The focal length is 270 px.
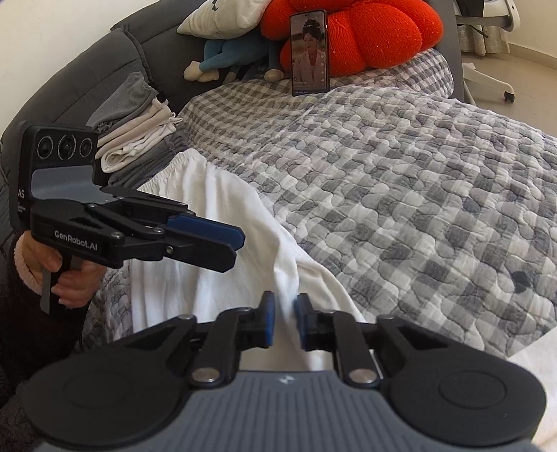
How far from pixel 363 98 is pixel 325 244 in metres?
0.23

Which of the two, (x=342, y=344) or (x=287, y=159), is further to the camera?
(x=287, y=159)

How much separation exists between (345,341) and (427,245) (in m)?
0.13

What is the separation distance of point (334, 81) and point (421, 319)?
0.44 meters

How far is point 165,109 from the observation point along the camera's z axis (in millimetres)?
467

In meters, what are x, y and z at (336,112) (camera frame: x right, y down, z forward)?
(0.077, -0.152, 0.331)

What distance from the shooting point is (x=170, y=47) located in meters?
0.64

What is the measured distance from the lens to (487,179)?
17.4 cm

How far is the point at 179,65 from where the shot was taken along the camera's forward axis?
65.2 cm

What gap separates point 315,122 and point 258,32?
463mm

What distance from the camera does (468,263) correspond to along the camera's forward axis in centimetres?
14.2

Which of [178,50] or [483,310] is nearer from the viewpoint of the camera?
[483,310]

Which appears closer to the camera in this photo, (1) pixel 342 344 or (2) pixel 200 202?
(1) pixel 342 344

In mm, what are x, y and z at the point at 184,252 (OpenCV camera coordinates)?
(-58, 16, 157)

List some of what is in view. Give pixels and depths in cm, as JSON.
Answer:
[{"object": "red cushion", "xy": [373, 34], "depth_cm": 34.0}, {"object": "checked quilt", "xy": [427, 192], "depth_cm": 19.3}, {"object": "phone", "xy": [309, 52], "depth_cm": 38.9}]

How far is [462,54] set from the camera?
3.903ft

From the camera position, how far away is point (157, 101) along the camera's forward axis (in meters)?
0.45

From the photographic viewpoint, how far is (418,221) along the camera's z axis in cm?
18.1
